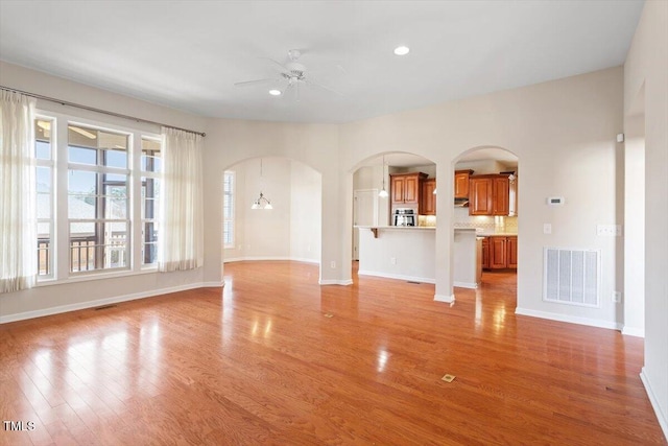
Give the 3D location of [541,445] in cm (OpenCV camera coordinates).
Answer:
(120, 128, 194)

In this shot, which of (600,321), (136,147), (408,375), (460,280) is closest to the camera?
(408,375)

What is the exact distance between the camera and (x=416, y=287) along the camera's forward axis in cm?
629

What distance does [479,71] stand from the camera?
13.7 ft

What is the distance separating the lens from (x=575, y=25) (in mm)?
3164

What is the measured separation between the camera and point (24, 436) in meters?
2.00

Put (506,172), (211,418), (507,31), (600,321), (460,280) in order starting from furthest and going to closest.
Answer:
(506,172) → (460,280) → (600,321) → (507,31) → (211,418)

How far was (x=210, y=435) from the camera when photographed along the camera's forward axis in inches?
79.3

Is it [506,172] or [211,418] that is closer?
[211,418]

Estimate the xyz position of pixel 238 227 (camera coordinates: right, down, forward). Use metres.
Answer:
(-2.94, 0.13, 10.32)

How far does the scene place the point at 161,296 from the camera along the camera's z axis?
5.57 metres

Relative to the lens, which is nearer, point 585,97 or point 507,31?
point 507,31

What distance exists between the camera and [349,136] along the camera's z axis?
21.2 ft

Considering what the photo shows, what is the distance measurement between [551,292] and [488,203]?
492cm

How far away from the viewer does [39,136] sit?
445 cm

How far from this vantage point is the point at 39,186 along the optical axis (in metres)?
4.41

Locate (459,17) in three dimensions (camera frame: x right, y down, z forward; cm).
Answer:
(115, -187, 306)

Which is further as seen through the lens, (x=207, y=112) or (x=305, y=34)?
(x=207, y=112)

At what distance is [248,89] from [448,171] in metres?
3.26

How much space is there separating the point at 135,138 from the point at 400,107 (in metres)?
4.31

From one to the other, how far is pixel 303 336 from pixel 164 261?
3209 mm

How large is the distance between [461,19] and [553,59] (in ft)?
4.92

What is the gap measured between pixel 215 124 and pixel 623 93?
6.10 meters
